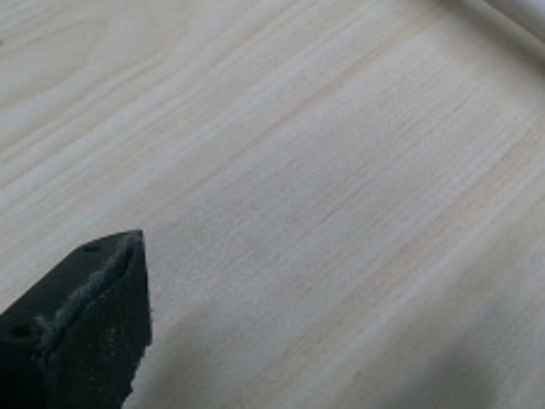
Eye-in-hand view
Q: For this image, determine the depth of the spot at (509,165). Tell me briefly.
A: Roughly 5.3 inches.
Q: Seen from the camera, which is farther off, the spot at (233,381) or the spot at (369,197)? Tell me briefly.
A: The farther one is the spot at (369,197).
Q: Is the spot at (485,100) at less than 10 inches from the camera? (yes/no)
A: Yes.
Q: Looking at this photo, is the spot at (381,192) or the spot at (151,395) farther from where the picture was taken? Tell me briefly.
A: The spot at (381,192) is the more distant one.
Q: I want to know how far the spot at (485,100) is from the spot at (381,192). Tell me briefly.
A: It comes to 1.7 inches.
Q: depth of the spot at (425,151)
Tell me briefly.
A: The spot at (425,151) sits about 5.4 inches away.
